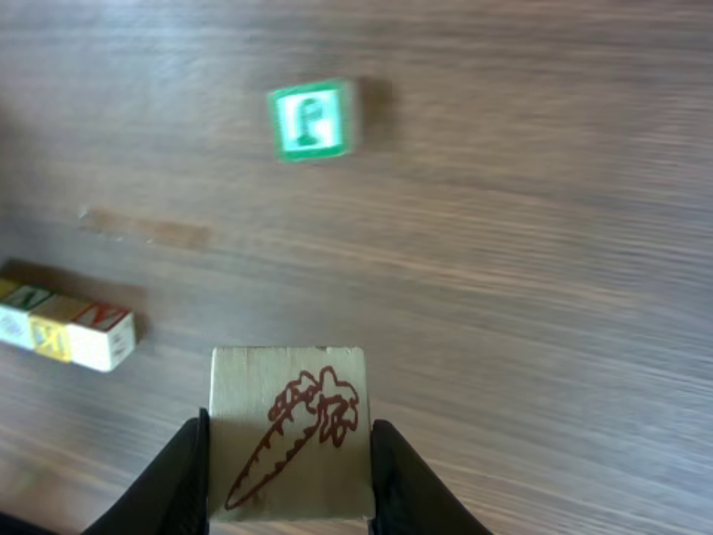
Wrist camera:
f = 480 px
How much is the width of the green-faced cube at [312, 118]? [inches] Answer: 1.3 inches
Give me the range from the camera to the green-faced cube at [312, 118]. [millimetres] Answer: 202 millimetres
